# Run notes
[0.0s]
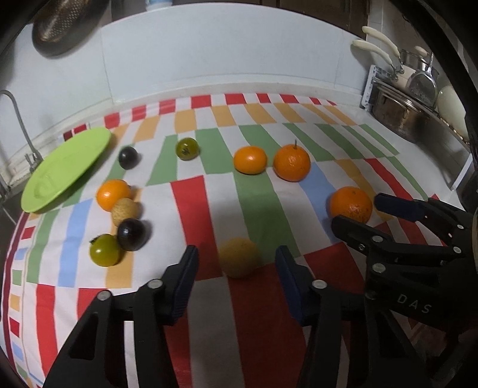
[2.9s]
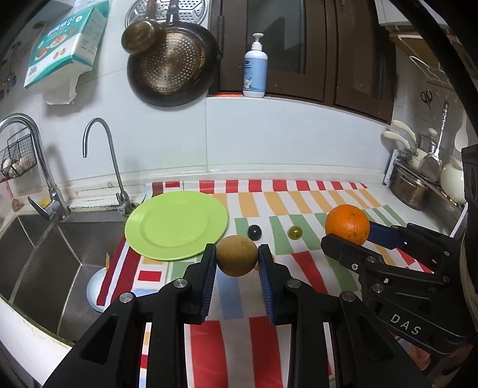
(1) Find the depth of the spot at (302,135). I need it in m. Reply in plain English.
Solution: 0.478 m from the camera.
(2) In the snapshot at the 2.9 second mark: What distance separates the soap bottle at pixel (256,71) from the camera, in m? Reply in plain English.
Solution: The camera is 0.371 m from the soap bottle at pixel (256,71).
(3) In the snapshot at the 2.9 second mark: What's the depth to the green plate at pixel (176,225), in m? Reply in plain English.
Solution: Its depth is about 0.368 m.
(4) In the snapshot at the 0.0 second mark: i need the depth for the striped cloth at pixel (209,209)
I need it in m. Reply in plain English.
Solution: Close to 0.164 m.
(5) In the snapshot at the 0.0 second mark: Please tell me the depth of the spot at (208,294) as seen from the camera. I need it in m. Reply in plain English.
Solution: It's roughly 0.114 m from the lens.
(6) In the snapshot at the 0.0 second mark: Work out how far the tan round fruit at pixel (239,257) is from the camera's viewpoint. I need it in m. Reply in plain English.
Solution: Around 0.114 m.
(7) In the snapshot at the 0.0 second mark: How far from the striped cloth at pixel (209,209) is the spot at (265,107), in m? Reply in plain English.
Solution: Around 0.285 m.
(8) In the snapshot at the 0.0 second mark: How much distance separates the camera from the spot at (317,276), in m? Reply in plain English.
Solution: 0.122 m.
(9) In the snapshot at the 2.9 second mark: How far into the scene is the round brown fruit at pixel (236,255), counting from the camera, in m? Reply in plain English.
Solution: About 0.108 m.
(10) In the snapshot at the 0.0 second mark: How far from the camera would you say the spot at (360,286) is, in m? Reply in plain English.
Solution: The spot at (360,286) sits about 0.112 m away.
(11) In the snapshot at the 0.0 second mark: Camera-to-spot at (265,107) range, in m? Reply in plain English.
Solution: It's roughly 0.342 m from the lens.
